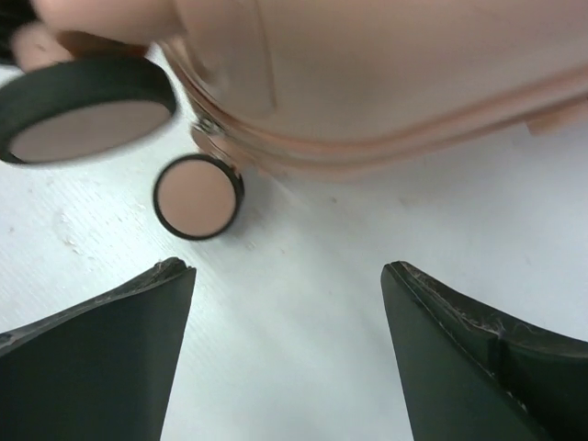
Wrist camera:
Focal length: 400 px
Depth-wise, which is further back, the wheel at pixel column 197, row 195 or the spot at pixel column 5, row 318? Reply in plain English.
The spot at pixel column 5, row 318 sits farther back.
I want to know how far the spot at pixel column 80, row 213 is from the camera. In mm, please. A rough figure will do. Reply in plain English.
It's roughly 293mm from the lens.
Compute the depth of the spot at pixel column 394, row 375 in camera coordinates. In mm, please. A rough figure will do. Reply in plain English.
The camera is 285mm from the spot at pixel column 394, row 375.
I wonder if the spot at pixel column 167, row 307 is further away from the camera than the spot at pixel column 441, row 387. Reply YES or NO.
YES.
